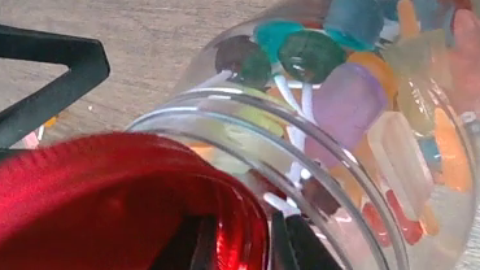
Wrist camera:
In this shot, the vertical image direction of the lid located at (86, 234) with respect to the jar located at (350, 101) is down.
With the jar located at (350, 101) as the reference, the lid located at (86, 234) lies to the left in the picture.
